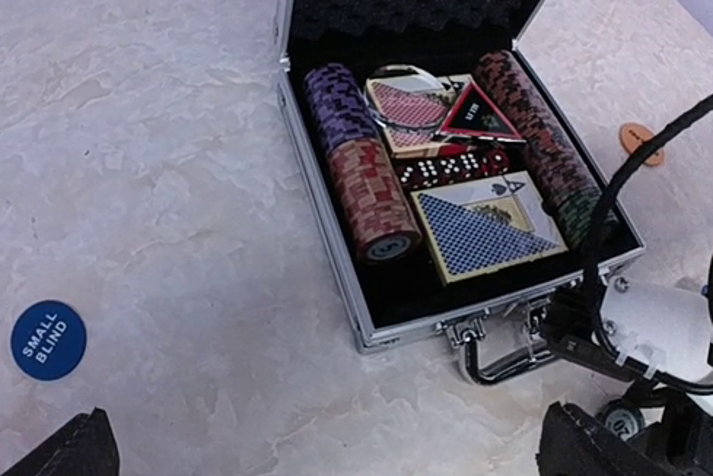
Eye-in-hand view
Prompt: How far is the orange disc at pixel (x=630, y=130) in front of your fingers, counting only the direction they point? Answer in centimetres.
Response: ~32.8 cm

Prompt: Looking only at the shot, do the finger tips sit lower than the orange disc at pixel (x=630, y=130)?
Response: yes

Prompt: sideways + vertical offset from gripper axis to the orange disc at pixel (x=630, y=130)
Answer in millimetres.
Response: 284 mm right, 45 mm down

